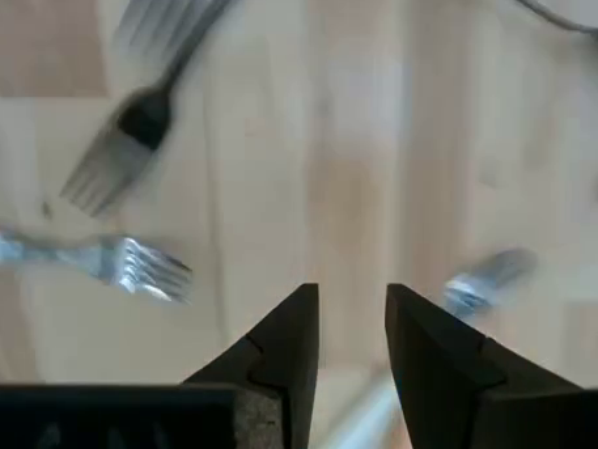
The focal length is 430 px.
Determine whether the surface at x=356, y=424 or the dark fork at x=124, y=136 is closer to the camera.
the dark fork at x=124, y=136
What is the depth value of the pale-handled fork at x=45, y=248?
20.1 centimeters
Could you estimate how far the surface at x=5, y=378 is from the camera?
21.3 centimeters
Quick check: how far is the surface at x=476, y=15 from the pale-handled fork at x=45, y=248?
23.3 centimeters
